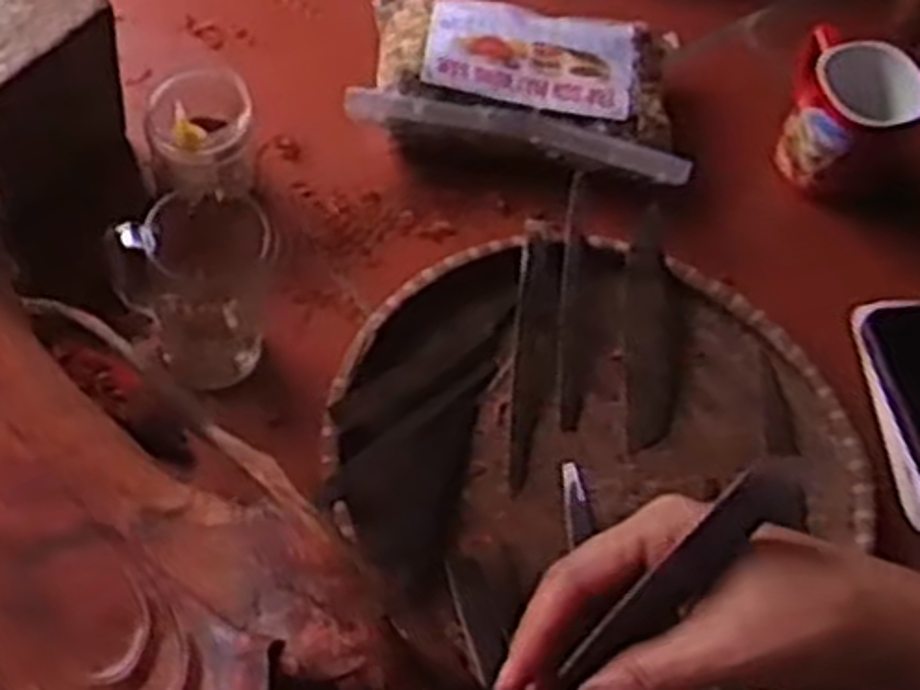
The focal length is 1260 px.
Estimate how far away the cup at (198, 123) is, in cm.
85.7
